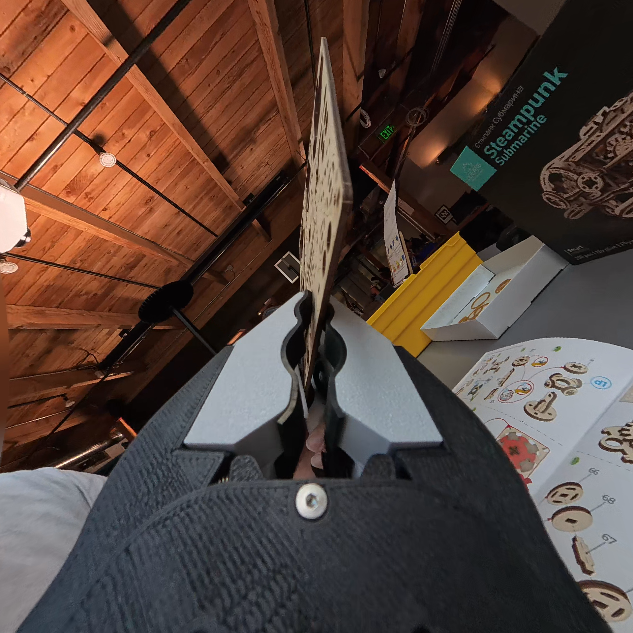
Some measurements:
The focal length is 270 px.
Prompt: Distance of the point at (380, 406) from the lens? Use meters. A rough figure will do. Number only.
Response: 0.07

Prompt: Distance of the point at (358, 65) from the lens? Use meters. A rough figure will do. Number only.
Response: 3.53

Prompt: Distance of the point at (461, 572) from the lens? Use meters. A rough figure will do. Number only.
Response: 0.04

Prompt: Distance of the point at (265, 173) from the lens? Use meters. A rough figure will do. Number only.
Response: 4.23

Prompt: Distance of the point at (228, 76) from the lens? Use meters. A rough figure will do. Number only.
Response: 2.71

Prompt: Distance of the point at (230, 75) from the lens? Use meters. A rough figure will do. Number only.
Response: 2.70

